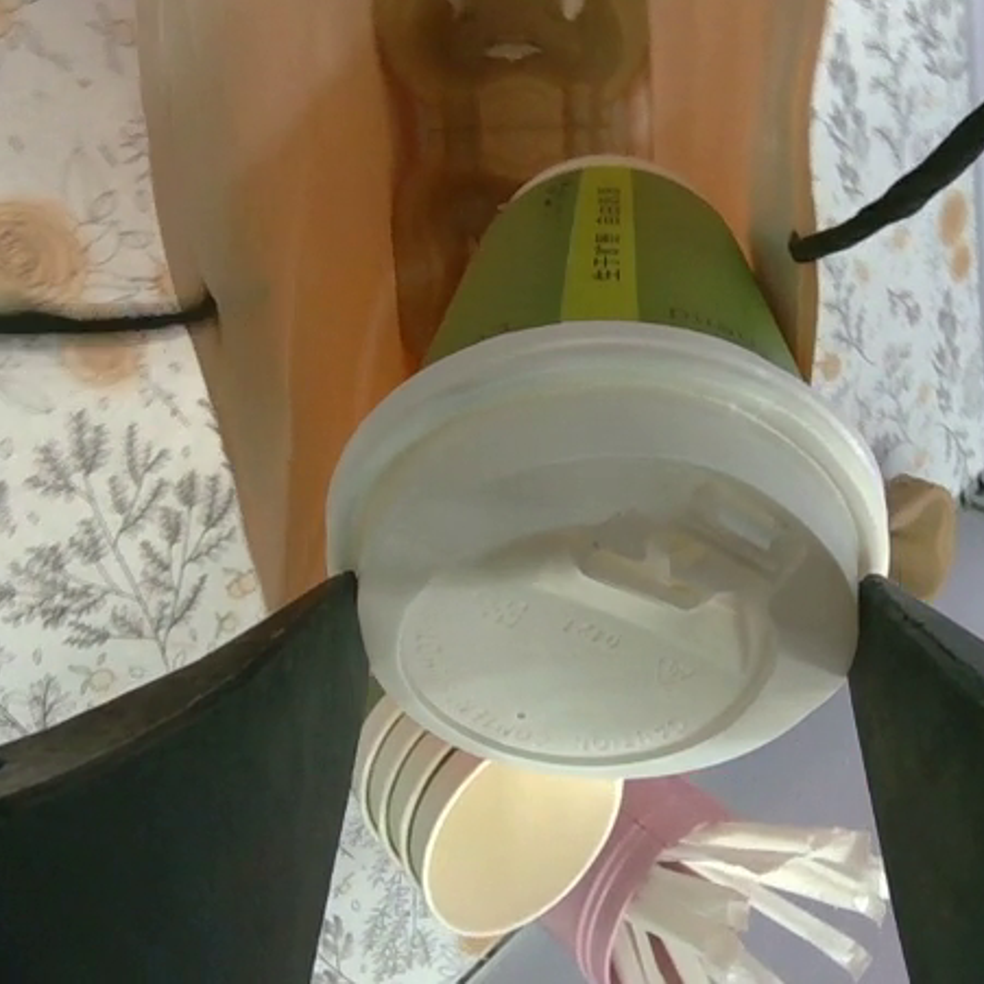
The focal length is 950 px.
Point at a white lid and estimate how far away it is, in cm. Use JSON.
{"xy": [605, 505], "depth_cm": 12.3}
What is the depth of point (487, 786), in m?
0.341
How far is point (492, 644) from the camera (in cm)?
13.4
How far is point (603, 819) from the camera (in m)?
0.379
